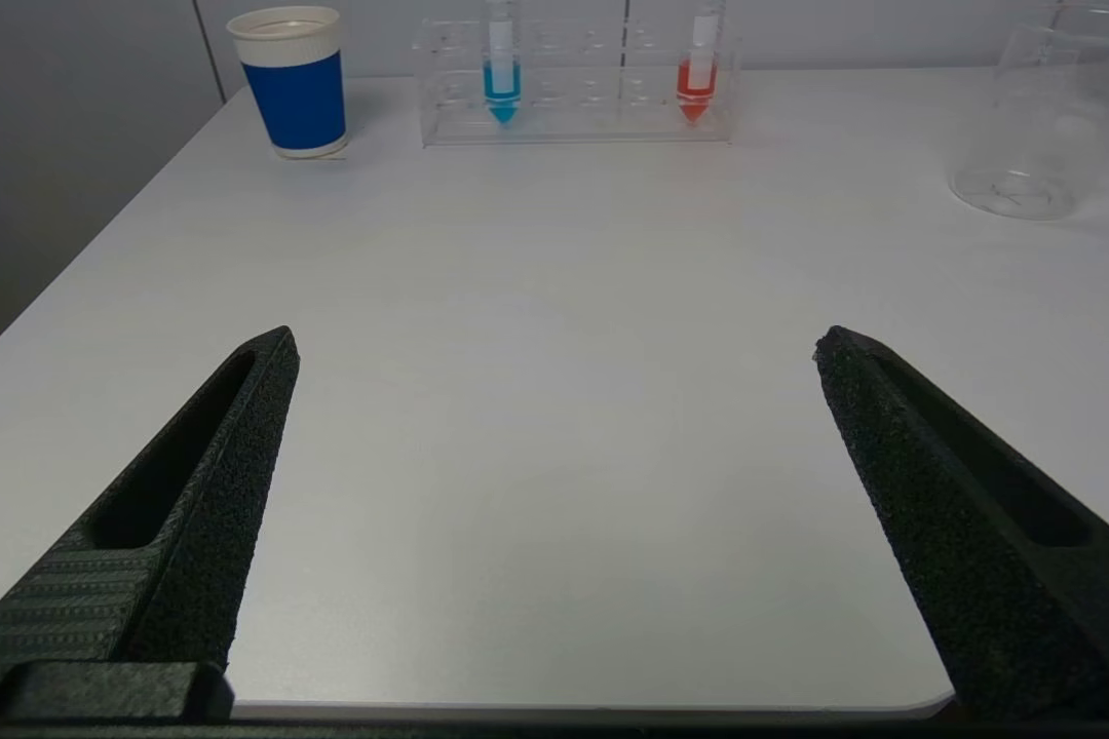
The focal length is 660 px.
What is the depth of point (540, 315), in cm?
34.7
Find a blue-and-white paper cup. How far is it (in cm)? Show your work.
Pixel: (287, 37)
Endpoints: (251, 85), (342, 79)
Apparent size = sqrt((342 - 251)^2 + (85 - 79)^2) = 91 px
Real size ≈ 6.5 cm
Distance from the camera = focal length * real size / apparent size = 660 * 6.5 / 91 = 47.1 cm
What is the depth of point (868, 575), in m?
0.230
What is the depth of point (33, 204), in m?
0.777
